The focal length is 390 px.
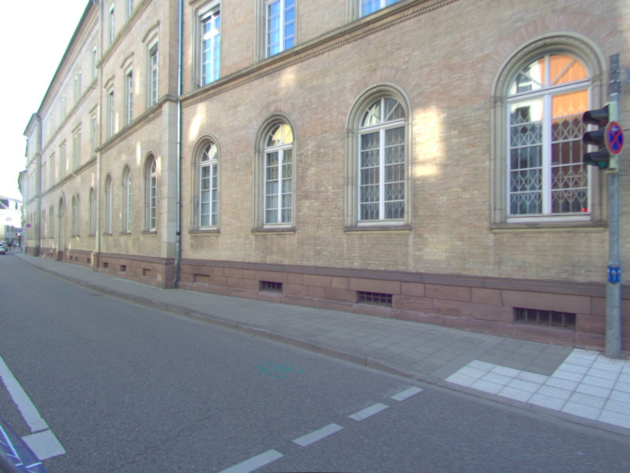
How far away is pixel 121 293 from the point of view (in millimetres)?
11753

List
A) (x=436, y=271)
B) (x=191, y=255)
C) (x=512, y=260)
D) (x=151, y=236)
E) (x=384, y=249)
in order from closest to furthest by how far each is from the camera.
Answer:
1. (x=512, y=260)
2. (x=436, y=271)
3. (x=384, y=249)
4. (x=191, y=255)
5. (x=151, y=236)

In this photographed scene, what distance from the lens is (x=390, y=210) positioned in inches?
325

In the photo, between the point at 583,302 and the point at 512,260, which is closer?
the point at 583,302

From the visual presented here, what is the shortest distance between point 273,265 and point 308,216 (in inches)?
63.5

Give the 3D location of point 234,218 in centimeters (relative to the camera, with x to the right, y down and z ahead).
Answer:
(-220, -49, 1077)

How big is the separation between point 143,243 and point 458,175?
1149 cm

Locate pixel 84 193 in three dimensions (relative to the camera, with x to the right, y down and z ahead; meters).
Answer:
(-13.95, -2.53, 23.67)

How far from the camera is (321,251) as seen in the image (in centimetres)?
882

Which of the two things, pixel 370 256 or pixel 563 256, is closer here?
pixel 563 256

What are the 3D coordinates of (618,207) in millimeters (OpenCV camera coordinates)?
(4025, -370, 5221)

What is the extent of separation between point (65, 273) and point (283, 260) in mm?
14935

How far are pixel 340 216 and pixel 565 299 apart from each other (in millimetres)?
4340

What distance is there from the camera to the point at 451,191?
694cm

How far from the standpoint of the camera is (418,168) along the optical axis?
7.34m

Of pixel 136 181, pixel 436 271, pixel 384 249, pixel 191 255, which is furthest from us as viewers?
pixel 136 181

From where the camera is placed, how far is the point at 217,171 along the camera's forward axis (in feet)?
37.3

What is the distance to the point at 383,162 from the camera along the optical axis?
8.07 metres

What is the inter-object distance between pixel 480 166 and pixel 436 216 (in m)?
1.11

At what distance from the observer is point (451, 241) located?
6.95 m

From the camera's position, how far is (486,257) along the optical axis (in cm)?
655

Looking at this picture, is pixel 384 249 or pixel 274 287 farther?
pixel 274 287

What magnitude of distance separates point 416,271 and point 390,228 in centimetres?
94
